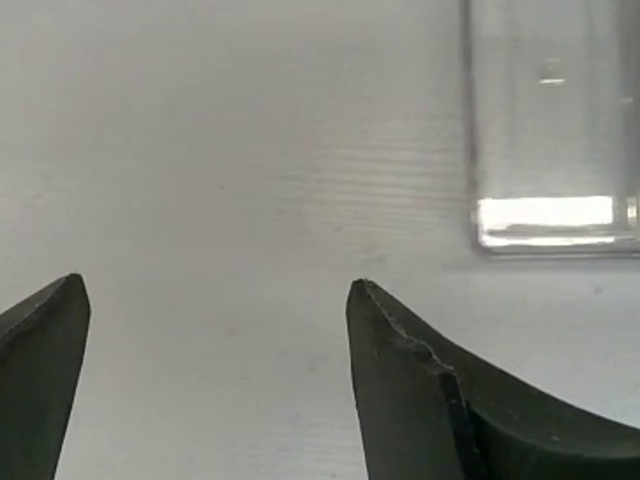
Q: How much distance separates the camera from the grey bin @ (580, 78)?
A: Roughly 29.3 centimeters.
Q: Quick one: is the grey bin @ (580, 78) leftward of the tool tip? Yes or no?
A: No.
